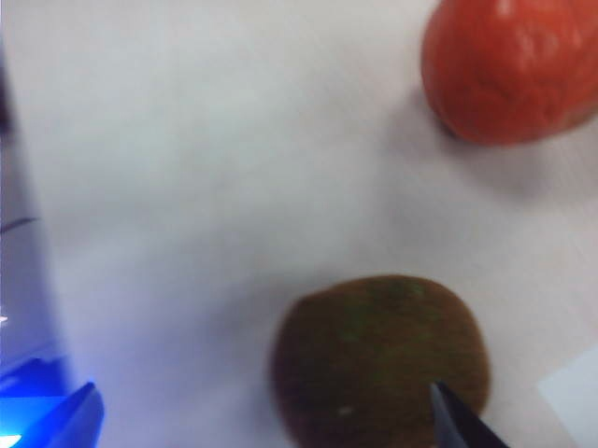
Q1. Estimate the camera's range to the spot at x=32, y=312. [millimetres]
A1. about 187mm

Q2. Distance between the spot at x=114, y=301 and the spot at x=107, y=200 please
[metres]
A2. about 0.048m

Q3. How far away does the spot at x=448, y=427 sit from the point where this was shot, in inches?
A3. about 3.2in

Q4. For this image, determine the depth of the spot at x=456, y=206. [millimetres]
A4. about 187mm

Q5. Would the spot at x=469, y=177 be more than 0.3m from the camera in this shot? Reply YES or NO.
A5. NO

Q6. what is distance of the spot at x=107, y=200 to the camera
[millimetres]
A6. about 199mm

